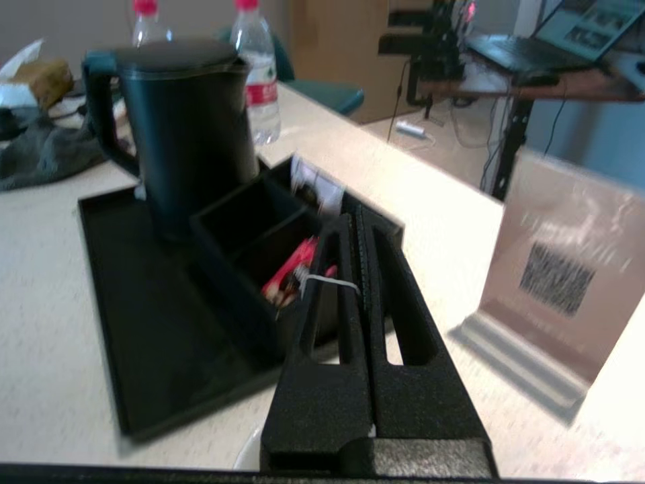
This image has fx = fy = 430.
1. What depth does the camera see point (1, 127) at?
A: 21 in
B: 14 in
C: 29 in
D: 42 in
C: 29 in
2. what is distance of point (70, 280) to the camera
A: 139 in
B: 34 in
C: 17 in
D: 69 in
C: 17 in
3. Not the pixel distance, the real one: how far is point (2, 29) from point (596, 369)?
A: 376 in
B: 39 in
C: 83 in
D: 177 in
C: 83 in
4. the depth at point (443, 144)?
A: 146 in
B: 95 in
B: 95 in
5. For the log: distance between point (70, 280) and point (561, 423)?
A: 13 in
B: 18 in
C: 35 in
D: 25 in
B: 18 in
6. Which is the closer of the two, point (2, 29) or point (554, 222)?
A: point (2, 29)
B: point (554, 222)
B: point (554, 222)
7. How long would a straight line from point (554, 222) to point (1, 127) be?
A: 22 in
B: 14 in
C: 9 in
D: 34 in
D: 34 in
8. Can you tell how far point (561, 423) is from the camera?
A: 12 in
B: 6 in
A: 12 in
